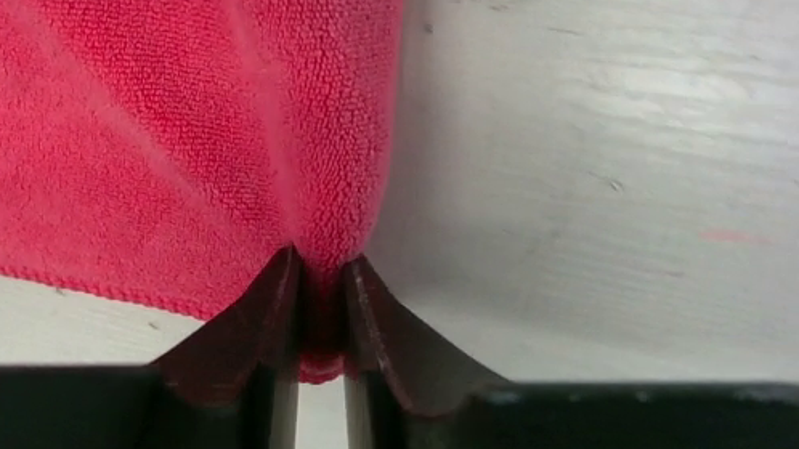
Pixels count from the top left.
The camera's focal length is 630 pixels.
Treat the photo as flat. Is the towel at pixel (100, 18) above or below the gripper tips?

above

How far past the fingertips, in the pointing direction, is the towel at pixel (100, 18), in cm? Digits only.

4

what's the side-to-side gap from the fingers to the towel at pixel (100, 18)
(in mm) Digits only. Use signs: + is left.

+48

